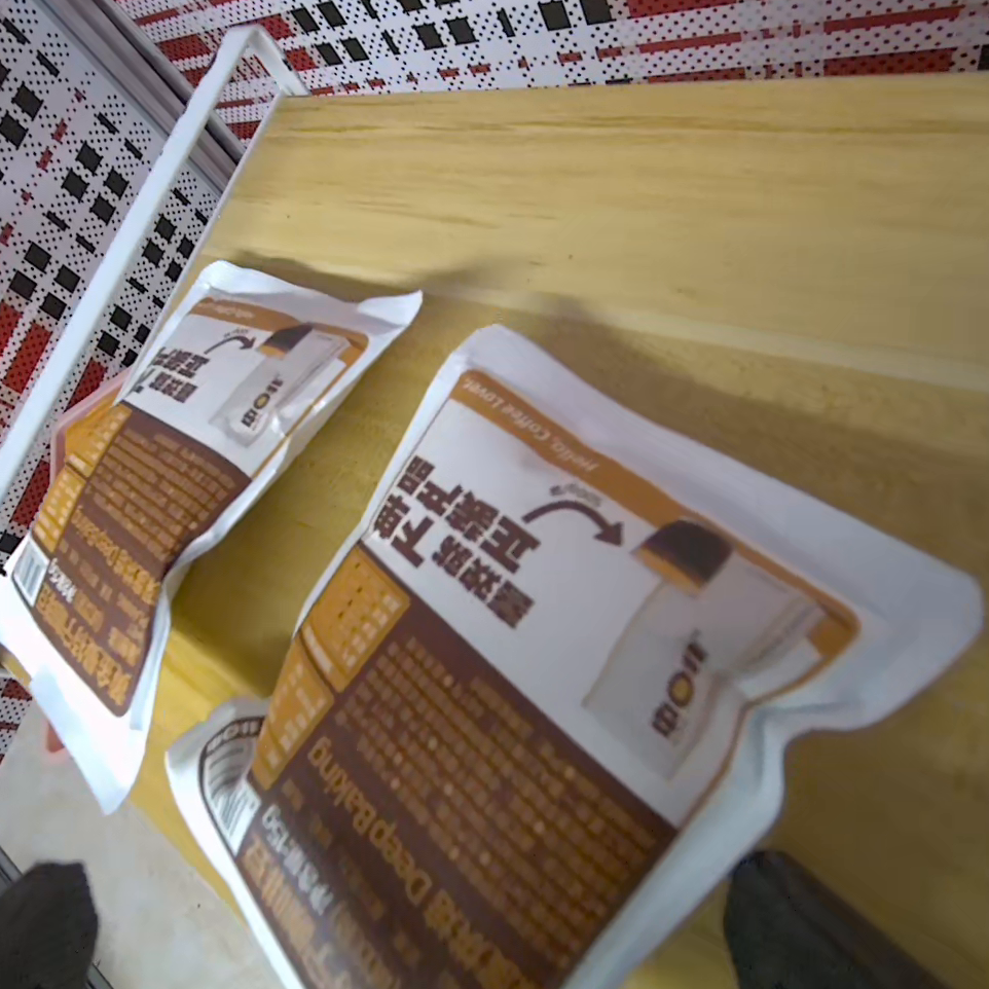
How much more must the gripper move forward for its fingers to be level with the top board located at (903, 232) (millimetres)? 68 millimetres.
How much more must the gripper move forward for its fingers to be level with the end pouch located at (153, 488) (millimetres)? 81 millimetres.
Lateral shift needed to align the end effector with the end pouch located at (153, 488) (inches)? Left: 2.3 inches.
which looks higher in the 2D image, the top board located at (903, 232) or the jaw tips The top board located at (903, 232).
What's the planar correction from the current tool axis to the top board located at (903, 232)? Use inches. Right: 3.4 inches; up: 3.0 inches.
